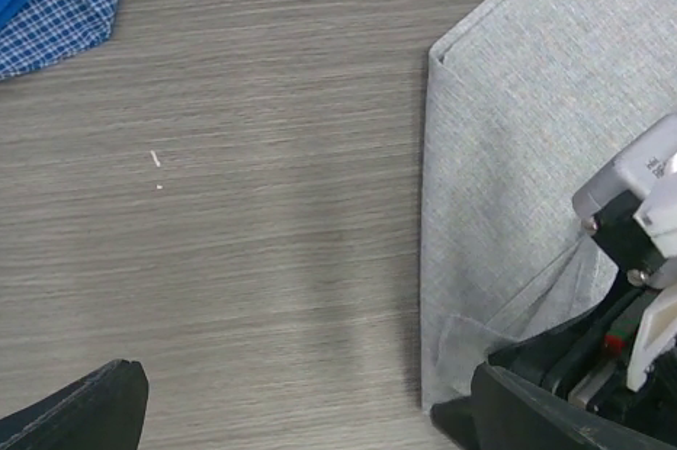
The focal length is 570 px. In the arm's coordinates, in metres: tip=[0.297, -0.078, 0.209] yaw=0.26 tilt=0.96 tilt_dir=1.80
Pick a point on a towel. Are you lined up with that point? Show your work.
Towel: pixel (69, 16)
Going straight down, the gripper lands at: (297, 360)
Gap right in the image ~ -0.137 m
Gap up in the image ~ 0.204 m
Image right, in the arm's axes = (cos(yaw), sin(yaw)) = (cos(0.26), sin(0.26)) = (0.966, 0.257)
Image up, in the arm's axes = (-sin(yaw), cos(yaw)) = (-0.257, 0.966)
Move = gap right * image right + gap up * image up = -0.137 * (0.966, 0.257) + 0.204 * (-0.257, 0.966) = (-0.185, 0.162) m
Target = tip + move = (0.297, -0.078) + (-0.185, 0.162) = (0.112, 0.084) m
Distance to move = sqrt((-0.185)**2 + 0.162**2) = 0.246 m
Lined up (within 0.02 m)? 0.246 >= 0.02, so no
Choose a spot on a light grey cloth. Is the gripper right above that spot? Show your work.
Light grey cloth: pixel (596, 45)
Going straight down, the gripper lands at: (297, 360)
Gap right in the image ~ 0.190 m
Gap up in the image ~ 0.200 m
Image right, in the arm's axes = (cos(yaw), sin(yaw)) = (cos(0.26), sin(0.26)) = (0.966, 0.257)
Image up, in the arm's axes = (-sin(yaw), cos(yaw)) = (-0.257, 0.966)
Move = gap right * image right + gap up * image up = 0.190 * (0.966, 0.257) + 0.200 * (-0.257, 0.966) = (0.132, 0.242) m
Target = tip + move = (0.297, -0.078) + (0.132, 0.242) = (0.429, 0.164) m
Distance to move = sqrt(0.132**2 + 0.242**2) = 0.276 m
Lined up (within 0.02 m)? 0.276 >= 0.02, so no
